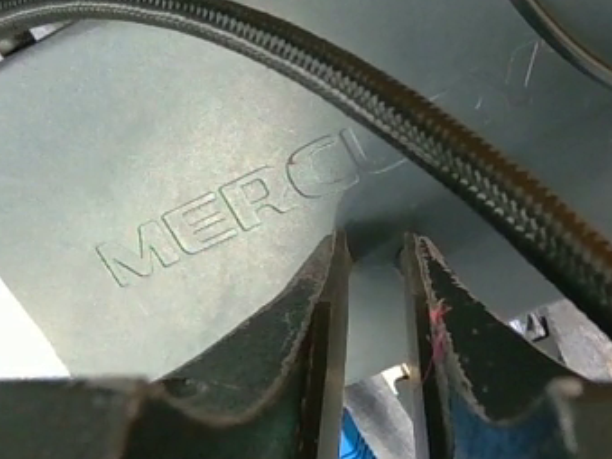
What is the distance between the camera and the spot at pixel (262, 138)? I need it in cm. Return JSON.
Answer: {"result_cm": 14.8}
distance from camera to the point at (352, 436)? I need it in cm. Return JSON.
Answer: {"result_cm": 18.8}
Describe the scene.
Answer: A flat grey panel with raised, partly hidden lettering fills most of the view, and a thick braided cable or hose curves across it. Two dark gripper fingers reach in from the bottom. Bits of other objects, including something blue, show around the panel's edges.
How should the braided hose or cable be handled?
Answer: Grip it gently around its width and move it slowly, without kinking it or pulling hard on its ends.
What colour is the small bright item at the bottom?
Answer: Bright blue.
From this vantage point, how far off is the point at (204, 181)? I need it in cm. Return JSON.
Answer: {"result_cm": 15.4}
